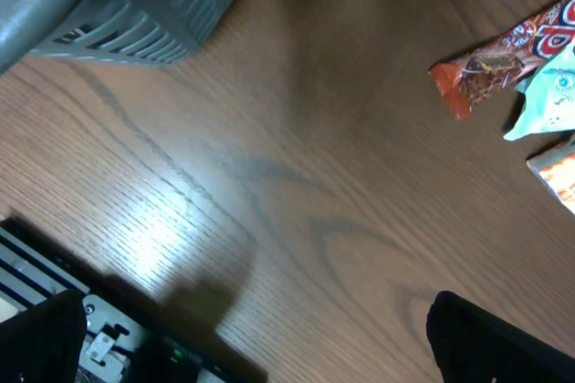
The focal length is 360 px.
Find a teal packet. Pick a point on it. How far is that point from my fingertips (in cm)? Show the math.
Where the fingertips would meet: at (251, 311), depth ~ 9.5 cm
Teal packet: at (565, 92), depth ~ 27.8 cm
Ahead = object depth - fingertip depth = 27.8 - 9.5 = 18.3 cm
Right of the fingertips ~ 24.4 cm
Down from the fingertips ~ -10.6 cm
Distance = sqrt(ahead**2 + right**2 + down**2) = sqrt(18.3**2 + 24.4**2 + (-10.6)**2) = 32.3 cm
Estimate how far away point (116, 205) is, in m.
0.339
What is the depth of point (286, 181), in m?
0.332
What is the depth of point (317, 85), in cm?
31.8
